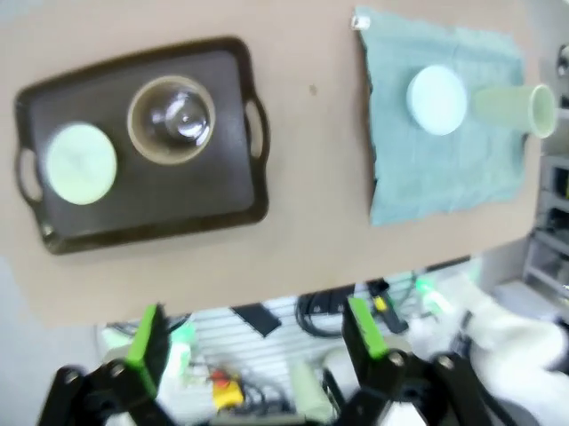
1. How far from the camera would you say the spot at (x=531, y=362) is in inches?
19
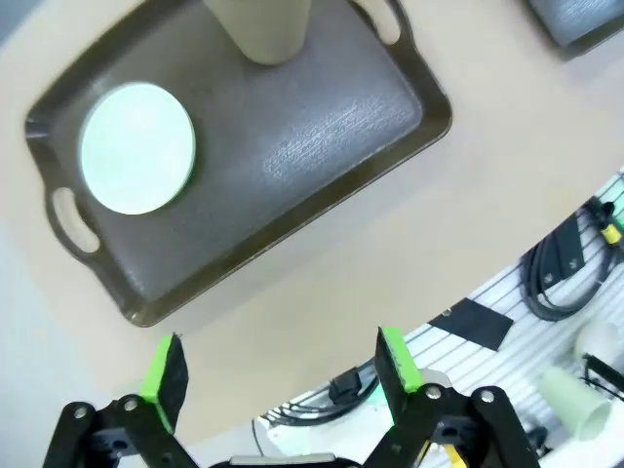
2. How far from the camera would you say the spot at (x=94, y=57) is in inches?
12
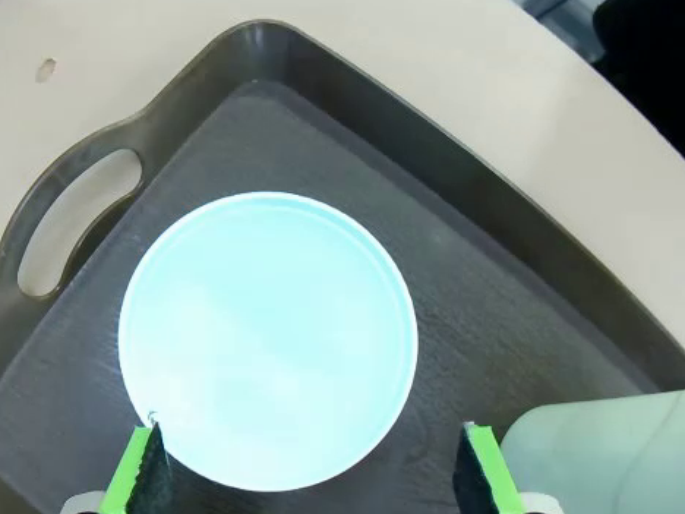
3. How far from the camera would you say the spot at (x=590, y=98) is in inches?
13
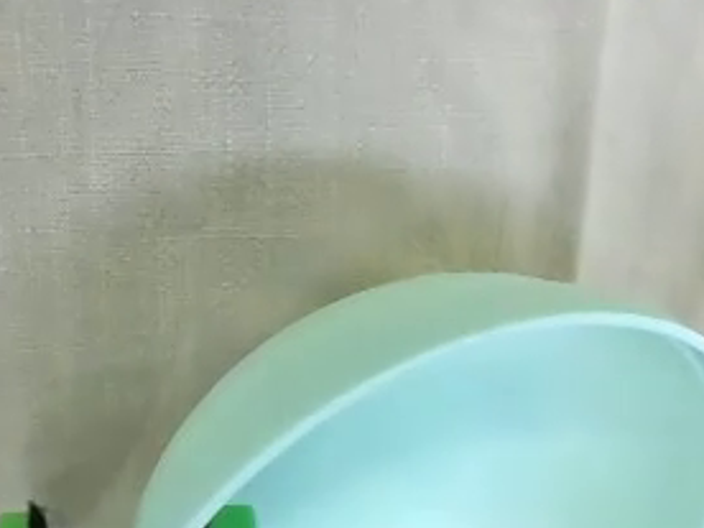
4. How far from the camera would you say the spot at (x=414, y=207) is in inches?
6
